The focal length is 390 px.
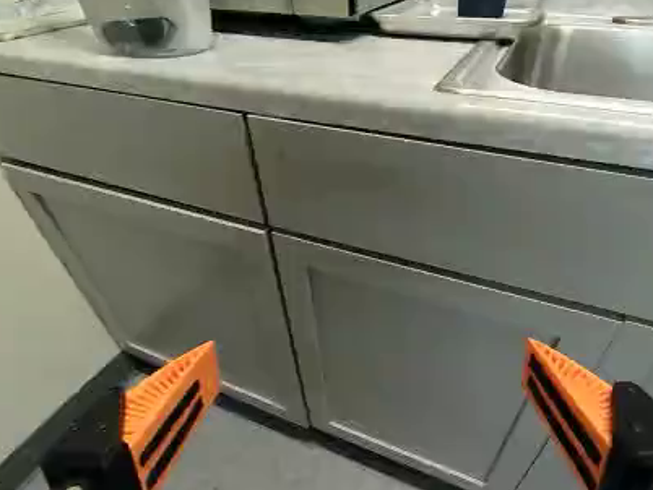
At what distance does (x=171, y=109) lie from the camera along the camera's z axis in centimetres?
50.6

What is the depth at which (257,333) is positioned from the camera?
0.757 metres

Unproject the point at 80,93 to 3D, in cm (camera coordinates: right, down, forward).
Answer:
(-33.6, -20.8, 57.7)

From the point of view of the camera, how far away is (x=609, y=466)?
10.3cm

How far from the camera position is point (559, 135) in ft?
1.033

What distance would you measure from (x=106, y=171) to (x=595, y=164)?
2.194 feet

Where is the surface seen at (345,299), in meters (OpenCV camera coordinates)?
(0.028, 0.082, 0.580)

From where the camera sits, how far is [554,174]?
0.331m

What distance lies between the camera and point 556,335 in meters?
0.432

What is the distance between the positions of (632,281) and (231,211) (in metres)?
0.494

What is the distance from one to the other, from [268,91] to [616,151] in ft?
1.111

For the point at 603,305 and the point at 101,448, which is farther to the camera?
the point at 603,305

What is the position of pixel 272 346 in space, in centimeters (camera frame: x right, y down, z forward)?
(-10.6, 20.0, 76.7)

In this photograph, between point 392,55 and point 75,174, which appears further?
point 75,174

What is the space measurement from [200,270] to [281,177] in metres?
0.299

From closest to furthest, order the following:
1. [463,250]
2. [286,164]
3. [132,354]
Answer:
[463,250] < [286,164] < [132,354]

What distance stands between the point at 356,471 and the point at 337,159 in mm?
821

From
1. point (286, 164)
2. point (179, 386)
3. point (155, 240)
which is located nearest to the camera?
point (179, 386)

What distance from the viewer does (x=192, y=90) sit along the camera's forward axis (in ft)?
1.564

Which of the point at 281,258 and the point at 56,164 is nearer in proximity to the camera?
the point at 281,258

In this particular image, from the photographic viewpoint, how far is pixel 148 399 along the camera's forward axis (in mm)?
140

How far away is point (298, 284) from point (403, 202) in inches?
9.77

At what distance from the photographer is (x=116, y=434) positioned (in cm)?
11.9
